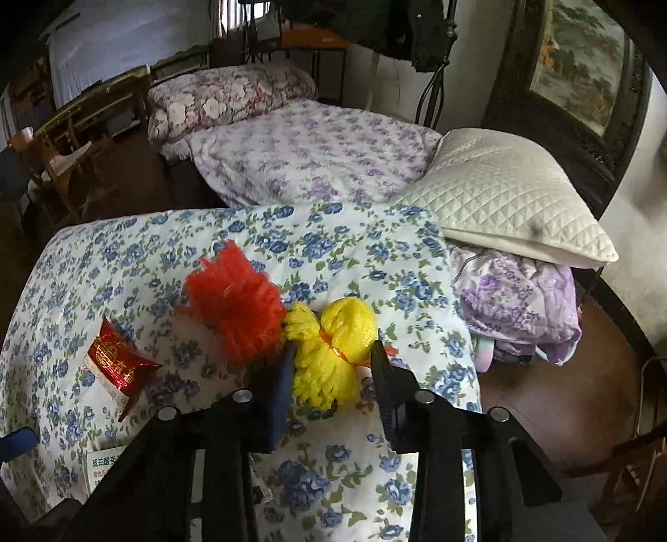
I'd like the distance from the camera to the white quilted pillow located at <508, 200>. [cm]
30.2 centimeters or so.

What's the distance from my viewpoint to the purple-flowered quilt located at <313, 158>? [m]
The camera is 0.570 meters from the purple-flowered quilt located at <313, 158>.

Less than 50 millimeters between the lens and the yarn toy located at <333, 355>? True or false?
false

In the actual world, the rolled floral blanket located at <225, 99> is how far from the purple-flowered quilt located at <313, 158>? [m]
roughly 0.662 meters

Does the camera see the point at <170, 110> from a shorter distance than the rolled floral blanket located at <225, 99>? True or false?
true

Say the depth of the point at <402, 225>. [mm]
The camera is 208 millimeters from the point at <402, 225>.

